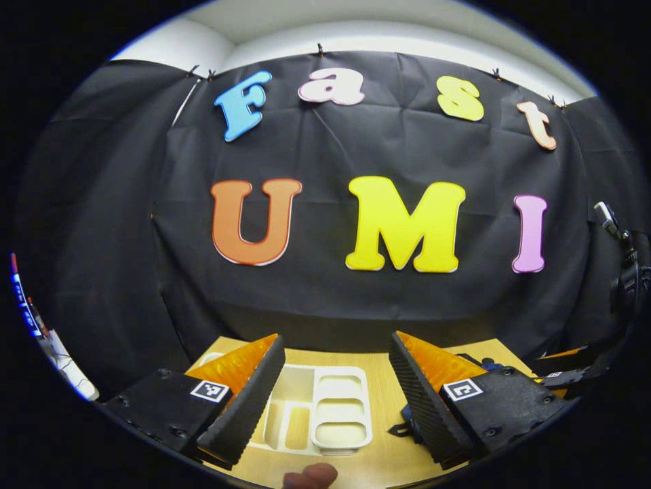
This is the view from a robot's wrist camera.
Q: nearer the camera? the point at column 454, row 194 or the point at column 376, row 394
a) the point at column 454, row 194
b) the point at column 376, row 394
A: b) the point at column 376, row 394
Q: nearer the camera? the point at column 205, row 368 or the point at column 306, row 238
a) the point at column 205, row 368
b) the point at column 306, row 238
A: a) the point at column 205, row 368
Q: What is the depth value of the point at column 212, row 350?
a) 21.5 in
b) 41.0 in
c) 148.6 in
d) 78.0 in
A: a) 21.5 in
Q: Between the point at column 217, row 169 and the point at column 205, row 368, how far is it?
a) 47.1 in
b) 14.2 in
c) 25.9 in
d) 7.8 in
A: c) 25.9 in
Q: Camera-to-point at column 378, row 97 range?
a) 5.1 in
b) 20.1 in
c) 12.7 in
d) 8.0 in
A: b) 20.1 in
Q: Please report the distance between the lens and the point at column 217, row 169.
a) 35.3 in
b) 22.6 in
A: b) 22.6 in
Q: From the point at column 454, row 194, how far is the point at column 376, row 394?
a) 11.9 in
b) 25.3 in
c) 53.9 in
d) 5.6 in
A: b) 25.3 in
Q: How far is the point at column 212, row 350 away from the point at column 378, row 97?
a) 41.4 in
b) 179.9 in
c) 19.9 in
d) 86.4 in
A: a) 41.4 in
